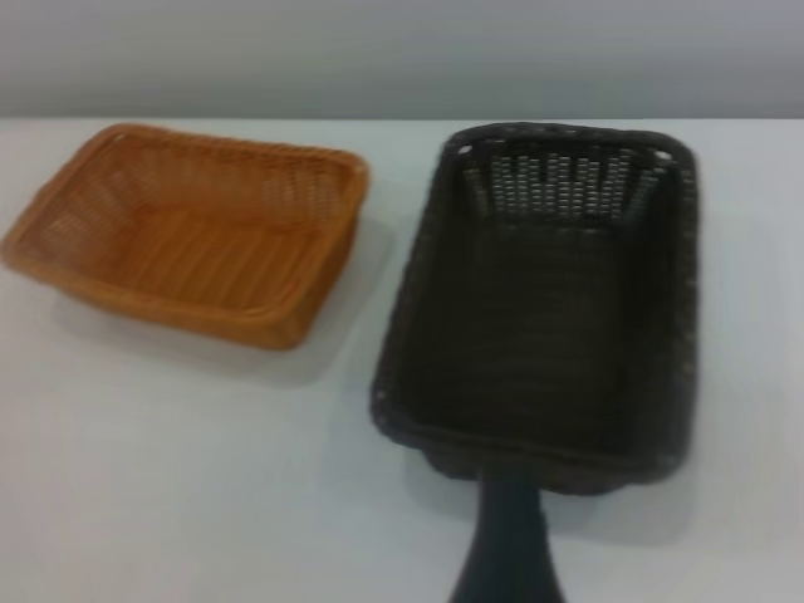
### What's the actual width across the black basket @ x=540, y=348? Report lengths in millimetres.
189 millimetres

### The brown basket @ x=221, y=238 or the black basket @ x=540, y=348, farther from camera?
the brown basket

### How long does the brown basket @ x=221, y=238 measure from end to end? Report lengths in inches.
10.6 inches

